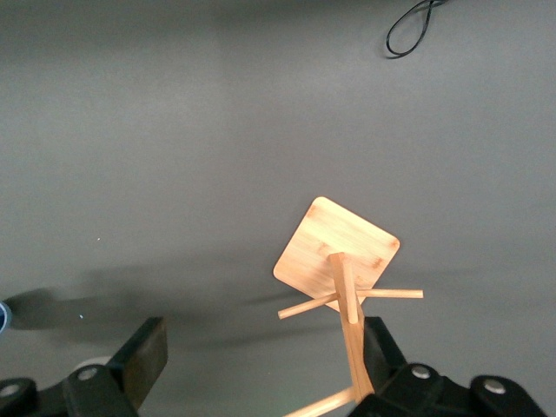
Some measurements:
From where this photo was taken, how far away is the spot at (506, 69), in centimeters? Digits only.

50

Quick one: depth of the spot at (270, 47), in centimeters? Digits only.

51

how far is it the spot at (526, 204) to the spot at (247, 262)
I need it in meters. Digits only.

0.47

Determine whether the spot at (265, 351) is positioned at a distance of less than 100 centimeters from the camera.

yes

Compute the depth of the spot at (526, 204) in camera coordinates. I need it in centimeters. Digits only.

54

